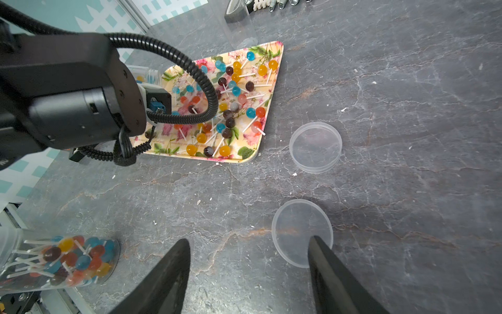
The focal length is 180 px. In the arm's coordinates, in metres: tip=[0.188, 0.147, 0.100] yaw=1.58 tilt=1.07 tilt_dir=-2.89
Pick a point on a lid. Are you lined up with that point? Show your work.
Lid: pixel (296, 231)
Going straight down, the gripper lands at: (286, 260)
Error right in the picture ≈ 0.013 m
Error up in the picture ≈ 0.024 m
Picture right, in the arm's axes = (cos(yaw), sin(yaw)) = (cos(1.58), sin(1.58)) = (-0.009, 1.000)
Picture up, in the arm's axes = (-sin(yaw), cos(yaw)) = (-1.000, -0.009)
Move = error right * picture right + error up * picture up = 0.013 * (-0.009, 1.000) + 0.024 * (-1.000, -0.009) = (-0.024, 0.013) m
Target = tip + move = (0.188, 0.147) + (-0.024, 0.013) = (0.164, 0.160) m
Distance to move = sqrt((-0.024)^2 + 0.013^2) = 0.027 m
Lined up (within 0.02 m)? 0.027 >= 0.02, so no
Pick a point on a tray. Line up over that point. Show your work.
Tray: pixel (169, 148)
Going straight down, the gripper lands at: (286, 260)
Error right in the picture ≈ -0.188 m
Error up in the picture ≈ 0.160 m
Picture right, in the arm's axes = (cos(yaw), sin(yaw)) = (cos(1.58), sin(1.58)) = (-0.009, 1.000)
Picture up, in the arm's axes = (-sin(yaw), cos(yaw)) = (-1.000, -0.009)
Move = error right * picture right + error up * picture up = -0.188 * (-0.009, 1.000) + 0.160 * (-1.000, -0.009) = (-0.158, -0.189) m
Target = tip + move = (0.188, 0.147) + (-0.158, -0.189) = (0.030, -0.042) m
Distance to move = sqrt((-0.158)^2 + (-0.189)^2) = 0.246 m
Lined up before the move (within 0.02 m)? 0.246 >= 0.02, so no
